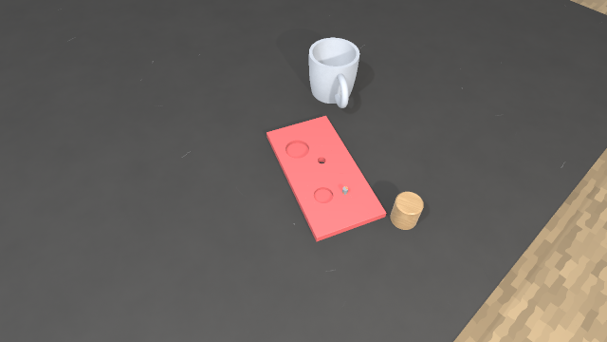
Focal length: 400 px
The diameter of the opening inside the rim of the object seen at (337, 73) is 6 cm.
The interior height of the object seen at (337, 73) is 6 cm.
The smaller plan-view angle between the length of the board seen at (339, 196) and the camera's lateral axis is 68°.
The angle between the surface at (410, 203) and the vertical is 90°.
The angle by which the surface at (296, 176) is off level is 0°.
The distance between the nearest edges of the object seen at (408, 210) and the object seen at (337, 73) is 16 cm.
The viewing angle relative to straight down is 38°.
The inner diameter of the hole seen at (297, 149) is 3 cm.
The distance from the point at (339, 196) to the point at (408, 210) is 9 cm.
